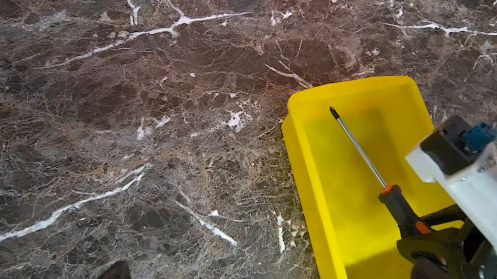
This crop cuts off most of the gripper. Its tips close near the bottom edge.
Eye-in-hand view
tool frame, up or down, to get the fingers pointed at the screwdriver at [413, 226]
Down
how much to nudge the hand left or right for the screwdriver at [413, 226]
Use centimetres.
Right: 14.1 cm
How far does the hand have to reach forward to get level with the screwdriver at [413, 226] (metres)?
Approximately 0.135 m
